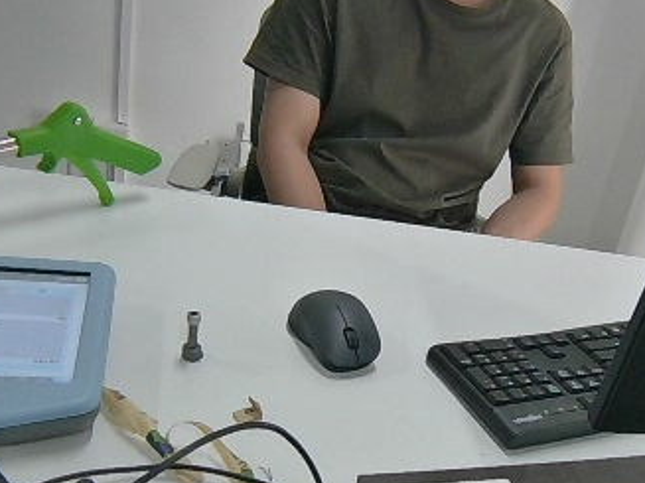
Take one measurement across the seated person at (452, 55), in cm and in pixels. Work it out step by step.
Real size ≈ 49.9 cm
Opposite edges: (247, 53), (571, 57)
Size in the image = √((571 − 247)² + (57 − 53)²) = 324 px
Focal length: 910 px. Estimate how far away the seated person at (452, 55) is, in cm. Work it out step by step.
Depth = focal length × real size / size in the image = 910 × 49.9 / 324 = 140.2 cm
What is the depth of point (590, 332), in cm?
91.0
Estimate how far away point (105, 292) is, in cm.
74.1
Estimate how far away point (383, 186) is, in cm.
137.9
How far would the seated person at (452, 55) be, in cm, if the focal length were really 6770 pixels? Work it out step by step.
Depth = focal length × real size / size in the image = 6770 × 49.9 / 324 = 1042.7 cm
